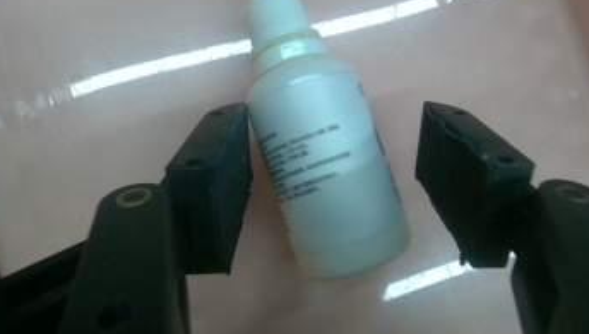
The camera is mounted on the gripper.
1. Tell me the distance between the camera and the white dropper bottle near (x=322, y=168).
roughly 3.2 inches
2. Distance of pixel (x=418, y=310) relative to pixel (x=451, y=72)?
roughly 3.0 inches
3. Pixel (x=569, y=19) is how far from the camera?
roughly 4.7 inches
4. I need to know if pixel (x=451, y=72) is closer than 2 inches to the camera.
no
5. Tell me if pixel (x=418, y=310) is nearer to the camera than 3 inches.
no
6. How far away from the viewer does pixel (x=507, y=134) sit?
roughly 4.7 inches
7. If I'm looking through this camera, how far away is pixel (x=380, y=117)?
roughly 4.6 inches
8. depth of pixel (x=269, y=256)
roughly 4.5 inches
